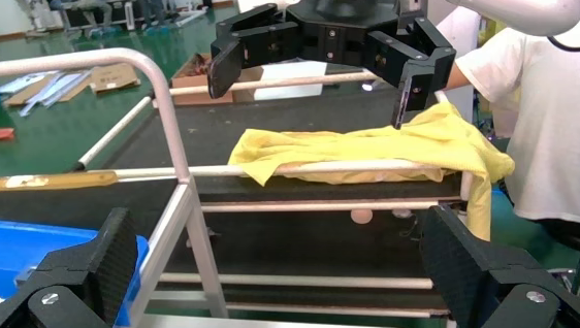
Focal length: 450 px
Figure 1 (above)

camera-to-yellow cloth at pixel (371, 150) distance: 115.8 cm
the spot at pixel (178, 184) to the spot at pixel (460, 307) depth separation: 65.4 cm
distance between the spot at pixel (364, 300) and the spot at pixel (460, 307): 120.2 cm
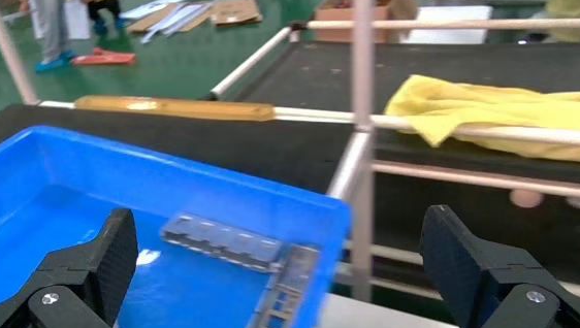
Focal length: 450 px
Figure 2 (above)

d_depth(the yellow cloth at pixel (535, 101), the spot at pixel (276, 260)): 59.5 cm
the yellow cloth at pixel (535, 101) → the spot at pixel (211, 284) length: 87.5 cm
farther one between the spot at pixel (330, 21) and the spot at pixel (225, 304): the spot at pixel (330, 21)
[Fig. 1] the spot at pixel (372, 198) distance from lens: 108.7 cm
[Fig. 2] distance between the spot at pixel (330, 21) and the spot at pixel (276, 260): 135.8 cm
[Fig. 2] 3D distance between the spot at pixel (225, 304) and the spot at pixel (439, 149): 69.2 cm
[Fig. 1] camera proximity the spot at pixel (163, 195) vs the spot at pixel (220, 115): the spot at pixel (163, 195)
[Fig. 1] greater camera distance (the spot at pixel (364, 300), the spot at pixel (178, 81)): the spot at pixel (178, 81)
